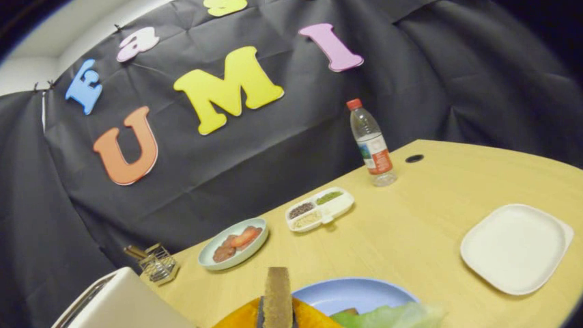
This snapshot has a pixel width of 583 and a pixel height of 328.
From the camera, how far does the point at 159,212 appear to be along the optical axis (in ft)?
2.43

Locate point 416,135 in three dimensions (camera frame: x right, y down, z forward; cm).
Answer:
(55.1, -16.9, 86.5)

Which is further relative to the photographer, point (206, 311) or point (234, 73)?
point (234, 73)

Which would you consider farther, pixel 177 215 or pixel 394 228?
pixel 177 215

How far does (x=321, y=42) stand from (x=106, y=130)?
103.1 centimetres

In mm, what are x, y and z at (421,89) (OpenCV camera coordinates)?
(600, -433, 841)

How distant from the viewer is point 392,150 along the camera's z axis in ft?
2.83

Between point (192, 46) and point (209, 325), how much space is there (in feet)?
3.54

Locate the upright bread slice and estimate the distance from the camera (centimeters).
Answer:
(276, 309), 9.4 centimeters

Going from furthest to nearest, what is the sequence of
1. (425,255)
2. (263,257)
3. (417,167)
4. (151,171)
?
(151,171) > (417,167) > (263,257) > (425,255)

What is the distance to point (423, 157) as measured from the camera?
536mm

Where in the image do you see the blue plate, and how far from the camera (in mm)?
(351, 292), 192 mm

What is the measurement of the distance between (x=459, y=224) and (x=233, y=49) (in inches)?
38.24

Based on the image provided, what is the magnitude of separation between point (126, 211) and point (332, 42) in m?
1.20

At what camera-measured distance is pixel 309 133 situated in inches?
32.28

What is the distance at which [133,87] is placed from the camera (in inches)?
28.77

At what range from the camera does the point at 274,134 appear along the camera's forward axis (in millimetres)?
806

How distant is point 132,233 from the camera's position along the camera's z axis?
706 mm

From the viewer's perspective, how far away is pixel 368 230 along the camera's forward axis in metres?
0.34
